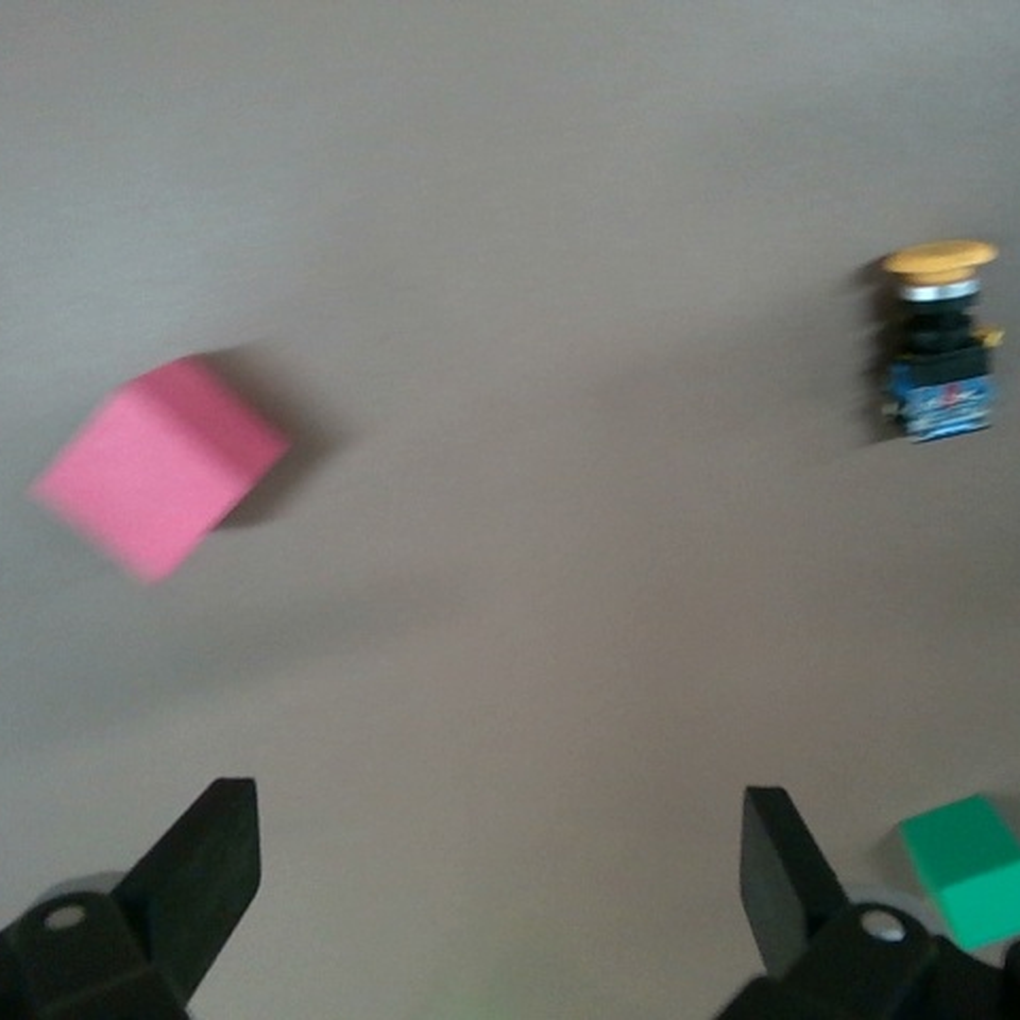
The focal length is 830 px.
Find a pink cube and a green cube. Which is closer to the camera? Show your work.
Pink cube: pixel (171, 451), depth ≈ 31.7 cm
Green cube: pixel (978, 872), depth ≈ 41.3 cm
Comparison: 31.7 < 41.3
Closer: pink cube
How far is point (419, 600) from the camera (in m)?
0.398
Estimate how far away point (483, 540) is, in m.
0.389
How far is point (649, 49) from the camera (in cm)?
31.9
